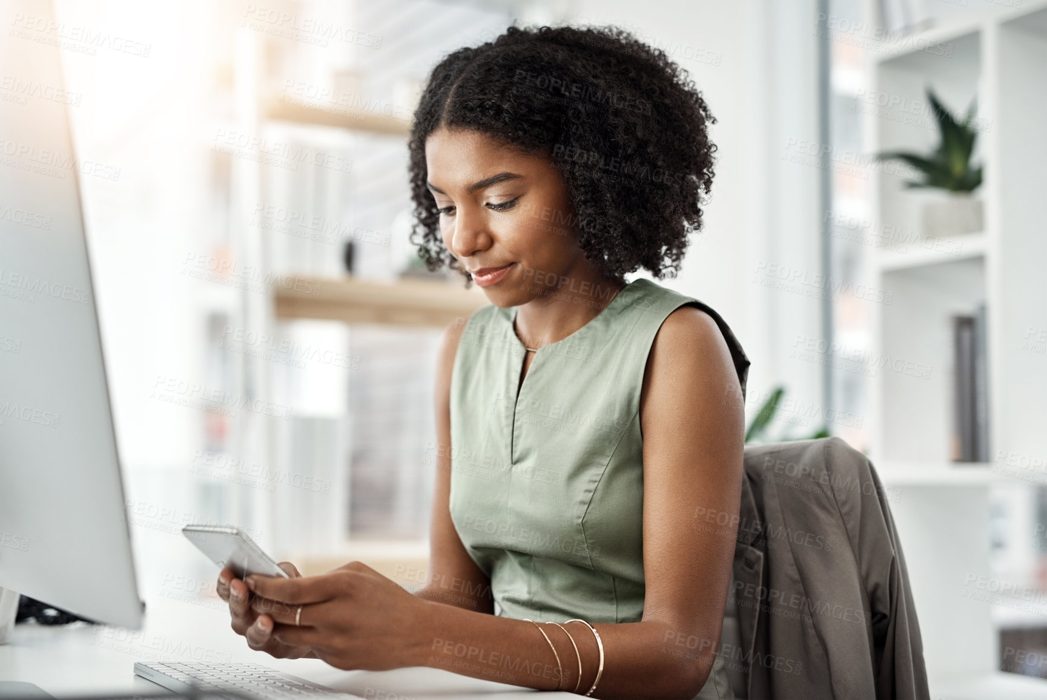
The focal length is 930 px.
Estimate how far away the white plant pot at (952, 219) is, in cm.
175.2
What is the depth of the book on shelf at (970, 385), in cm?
169.9
